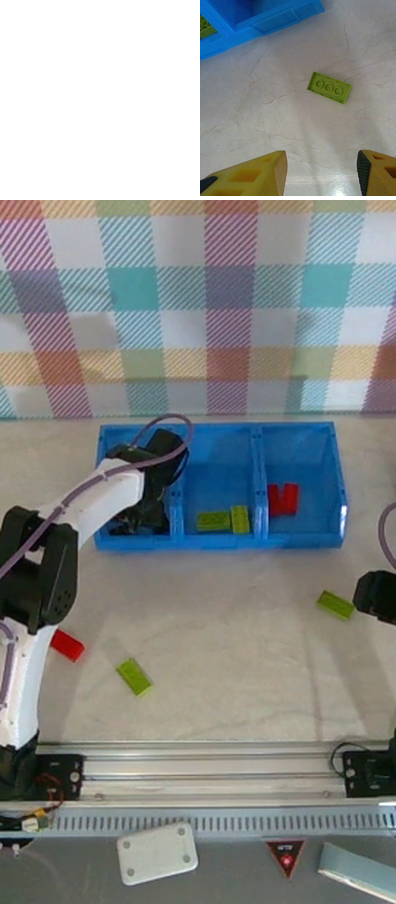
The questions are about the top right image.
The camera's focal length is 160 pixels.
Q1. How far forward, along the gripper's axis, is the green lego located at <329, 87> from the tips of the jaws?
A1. 16.4 cm.

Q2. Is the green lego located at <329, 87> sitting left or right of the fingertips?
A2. Right.

